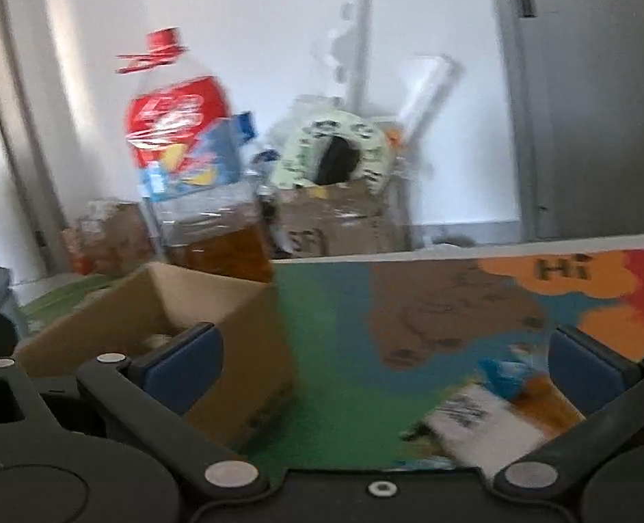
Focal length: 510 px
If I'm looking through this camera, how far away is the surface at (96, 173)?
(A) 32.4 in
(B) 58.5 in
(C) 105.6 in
C
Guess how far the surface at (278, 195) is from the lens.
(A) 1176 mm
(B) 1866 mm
B
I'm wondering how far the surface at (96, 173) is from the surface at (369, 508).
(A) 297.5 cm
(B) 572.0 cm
A
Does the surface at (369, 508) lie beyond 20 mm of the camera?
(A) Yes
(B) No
A
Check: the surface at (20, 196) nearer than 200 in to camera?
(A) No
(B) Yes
B
